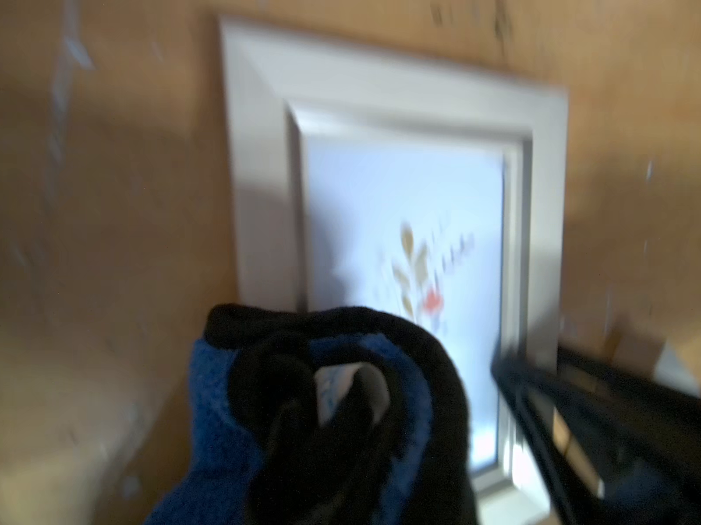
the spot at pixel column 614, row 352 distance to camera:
204 mm
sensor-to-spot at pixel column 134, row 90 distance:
84 mm
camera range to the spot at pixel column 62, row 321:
83 mm
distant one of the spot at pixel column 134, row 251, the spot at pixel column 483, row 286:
The spot at pixel column 483, row 286
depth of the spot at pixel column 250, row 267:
97 mm
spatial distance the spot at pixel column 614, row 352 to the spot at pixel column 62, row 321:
288 mm
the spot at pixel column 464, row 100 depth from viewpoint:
120 mm
